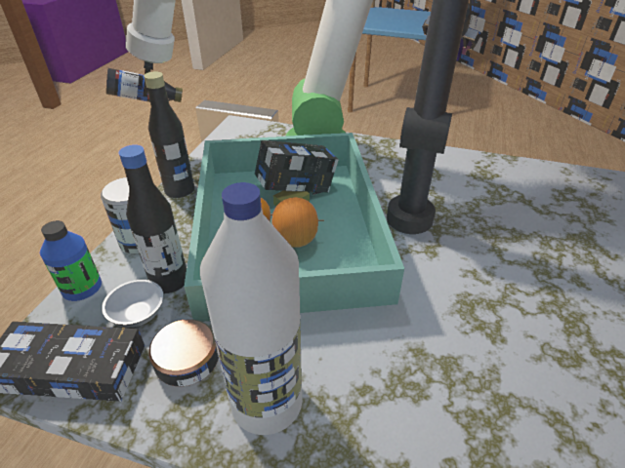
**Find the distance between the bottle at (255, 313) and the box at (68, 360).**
31.6 cm

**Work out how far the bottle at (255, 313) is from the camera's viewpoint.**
38.0 cm

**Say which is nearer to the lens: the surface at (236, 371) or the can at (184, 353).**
the surface at (236, 371)

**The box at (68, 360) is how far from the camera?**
55.1 cm

